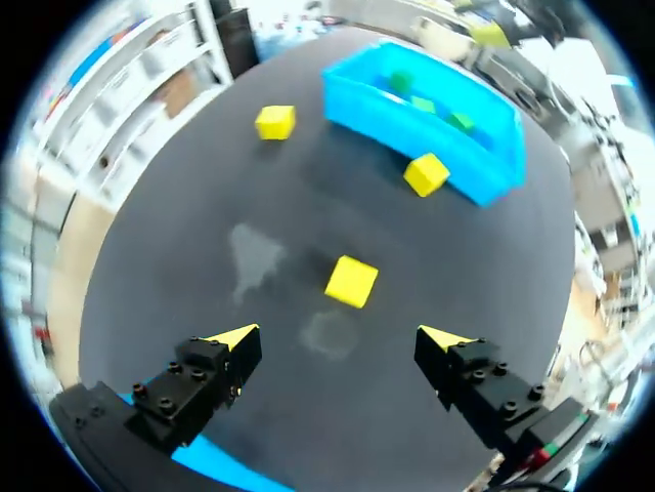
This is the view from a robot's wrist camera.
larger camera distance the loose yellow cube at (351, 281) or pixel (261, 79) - Pixel (261, 79).
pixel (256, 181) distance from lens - 8.3 in.
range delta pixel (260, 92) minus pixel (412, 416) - 3.6 in.
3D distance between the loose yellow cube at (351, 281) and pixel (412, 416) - 6.2 in.
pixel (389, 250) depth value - 7.8 in.
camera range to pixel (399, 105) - 6.2 in.
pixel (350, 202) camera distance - 8.2 in.
